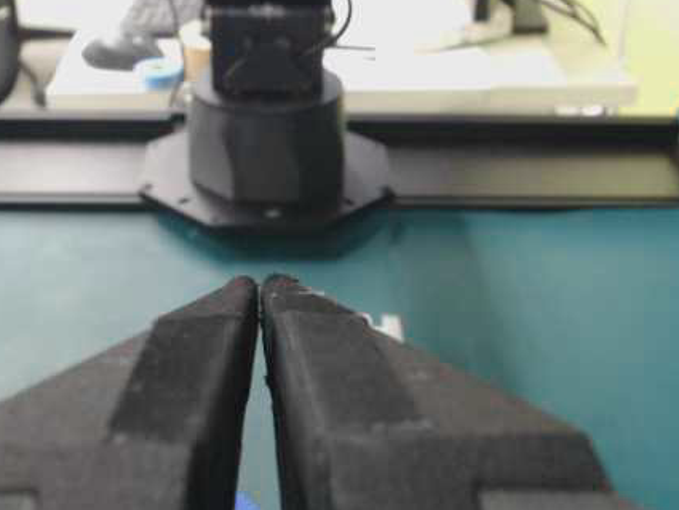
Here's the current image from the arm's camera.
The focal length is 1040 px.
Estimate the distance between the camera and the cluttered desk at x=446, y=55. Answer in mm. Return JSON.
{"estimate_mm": 1176}

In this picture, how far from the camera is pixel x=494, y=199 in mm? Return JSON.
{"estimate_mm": 837}

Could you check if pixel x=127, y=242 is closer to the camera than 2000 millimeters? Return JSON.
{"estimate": true}

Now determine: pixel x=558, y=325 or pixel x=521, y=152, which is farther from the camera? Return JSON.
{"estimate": "pixel x=521, y=152"}

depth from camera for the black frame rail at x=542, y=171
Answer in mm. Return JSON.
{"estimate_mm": 896}

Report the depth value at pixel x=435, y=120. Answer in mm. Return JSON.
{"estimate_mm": 943}

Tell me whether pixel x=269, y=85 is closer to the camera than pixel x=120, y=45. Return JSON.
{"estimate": true}

